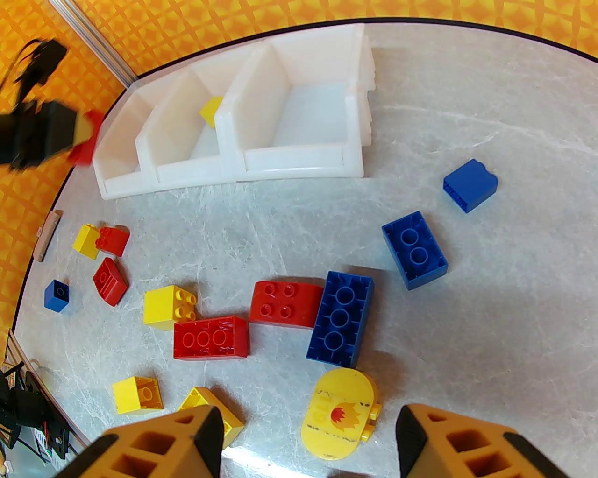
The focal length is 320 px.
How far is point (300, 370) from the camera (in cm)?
22.6
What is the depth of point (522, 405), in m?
0.159
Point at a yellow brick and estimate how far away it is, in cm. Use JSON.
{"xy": [136, 394], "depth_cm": 23.0}
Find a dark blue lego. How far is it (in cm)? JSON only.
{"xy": [337, 336], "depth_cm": 21.2}
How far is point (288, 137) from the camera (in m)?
0.320
